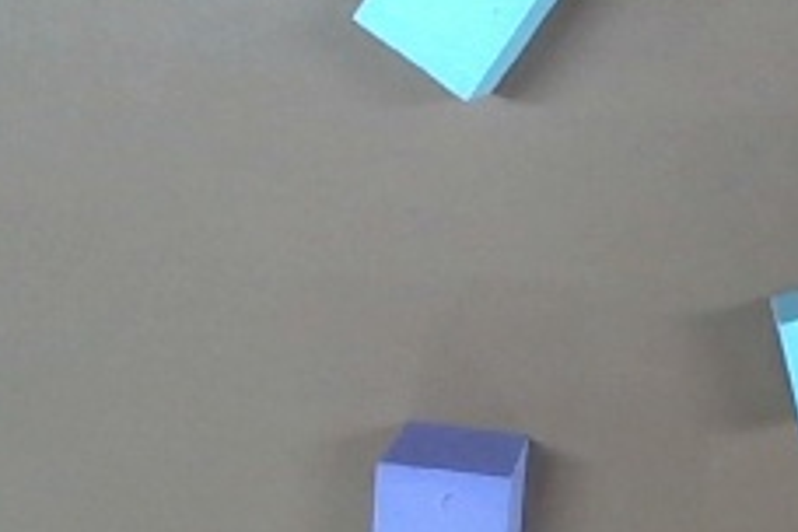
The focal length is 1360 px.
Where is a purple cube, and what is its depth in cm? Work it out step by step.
Location: (449, 484)
Edge pixels: (376, 505), (519, 517)
Apparent span = √((519 − 376)² + (517 − 505)²) = 144 px
Actual span ≈ 6.4 cm
Depth = focal length × actual span ÷ apparent span = 1360 × 6.4 ÷ 144 = 60.4 cm
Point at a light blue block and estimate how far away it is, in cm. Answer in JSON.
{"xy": [456, 1], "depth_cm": 56.3}
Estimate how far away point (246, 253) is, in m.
0.651
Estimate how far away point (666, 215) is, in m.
0.631
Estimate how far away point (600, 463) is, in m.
0.653
